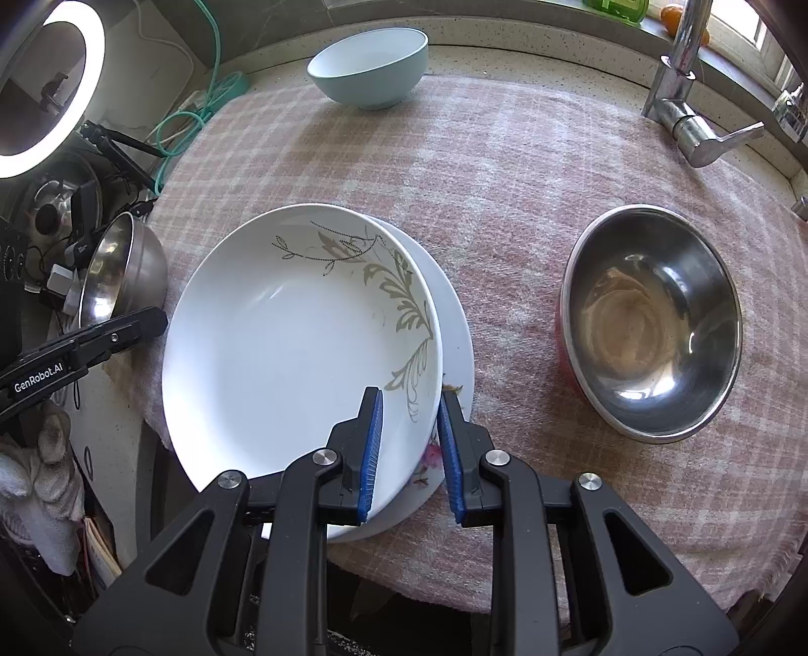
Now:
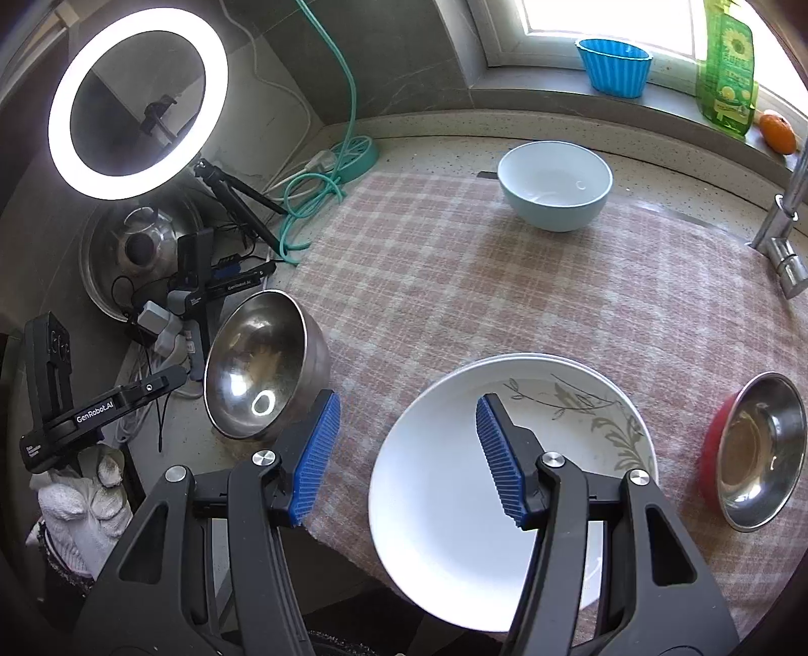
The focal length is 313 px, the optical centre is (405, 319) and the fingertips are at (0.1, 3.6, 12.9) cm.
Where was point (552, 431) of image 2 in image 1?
[327, 288]
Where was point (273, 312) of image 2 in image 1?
[122, 234]
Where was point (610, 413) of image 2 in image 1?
[378, 255]
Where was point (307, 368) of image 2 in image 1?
[129, 274]
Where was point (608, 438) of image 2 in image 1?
[384, 289]
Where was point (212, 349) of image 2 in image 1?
[84, 282]
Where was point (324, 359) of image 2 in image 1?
[153, 266]
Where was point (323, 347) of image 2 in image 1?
[155, 256]
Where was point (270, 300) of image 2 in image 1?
[120, 224]
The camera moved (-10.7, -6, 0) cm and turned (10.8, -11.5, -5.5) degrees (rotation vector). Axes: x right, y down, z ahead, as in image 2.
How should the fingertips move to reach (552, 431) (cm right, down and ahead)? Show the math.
In image 1: (327, 288)
Lens distortion: too large to triangulate
Depth by eye ≈ 18.1 cm
Right of the camera ≈ 9.8 cm
Down from the camera ≈ 7.4 cm
Offset = (right, down, depth) - fingertips = (9.8, 7.4, 18.1) - (0.1, 3.6, 12.9) = (9.7, 3.8, 5.2) cm
Would closing now pinch that exact spot? no
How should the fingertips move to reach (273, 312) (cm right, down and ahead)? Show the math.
In image 1: (122, 234)
Lens distortion: too large to triangulate
Depth by eye ≈ 28.6 cm
Right of the camera ≈ -12.8 cm
Down from the camera ≈ -0.7 cm
Offset = (right, down, depth) - fingertips = (-12.8, -0.7, 28.6) - (0.1, 3.6, 12.9) = (-12.9, -4.3, 15.7) cm
Would closing now pinch that exact spot? no
